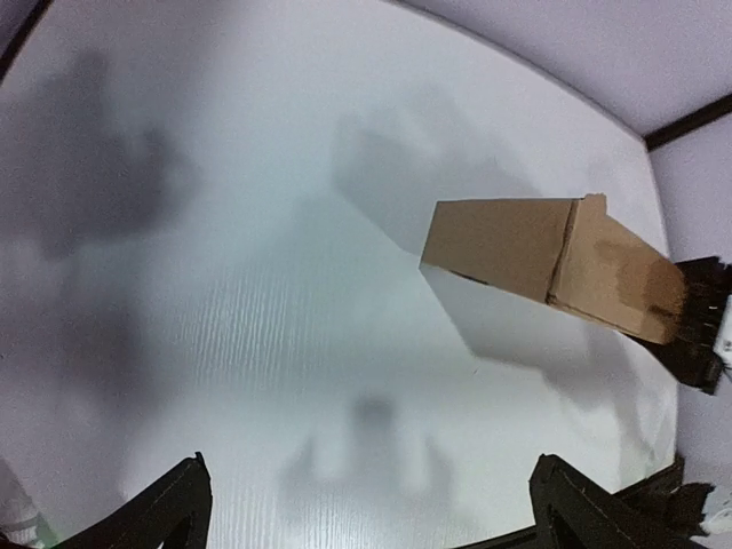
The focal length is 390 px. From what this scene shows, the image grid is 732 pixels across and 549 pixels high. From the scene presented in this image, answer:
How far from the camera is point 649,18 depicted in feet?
1.40

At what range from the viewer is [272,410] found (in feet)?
1.02

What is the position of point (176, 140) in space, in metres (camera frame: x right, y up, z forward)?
(-0.166, 0.126, 0.323)

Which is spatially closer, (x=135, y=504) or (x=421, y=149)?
(x=135, y=504)

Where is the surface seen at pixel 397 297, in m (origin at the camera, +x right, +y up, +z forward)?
(0.040, -0.021, 0.374)

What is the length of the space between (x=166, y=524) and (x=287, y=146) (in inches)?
13.58

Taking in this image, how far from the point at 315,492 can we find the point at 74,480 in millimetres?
211

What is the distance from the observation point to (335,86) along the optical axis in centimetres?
39.9

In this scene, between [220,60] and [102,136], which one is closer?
[102,136]

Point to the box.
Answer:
(536, 255)

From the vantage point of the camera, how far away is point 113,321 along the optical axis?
0.28 metres

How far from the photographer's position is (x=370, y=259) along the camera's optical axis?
1.221 ft

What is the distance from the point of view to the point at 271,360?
1.048 feet

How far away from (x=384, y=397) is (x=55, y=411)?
293 millimetres

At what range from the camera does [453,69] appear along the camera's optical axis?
18.86 inches

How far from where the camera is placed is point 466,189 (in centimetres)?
43.6

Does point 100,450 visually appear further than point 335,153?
No

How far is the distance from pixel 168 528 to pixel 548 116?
0.67m
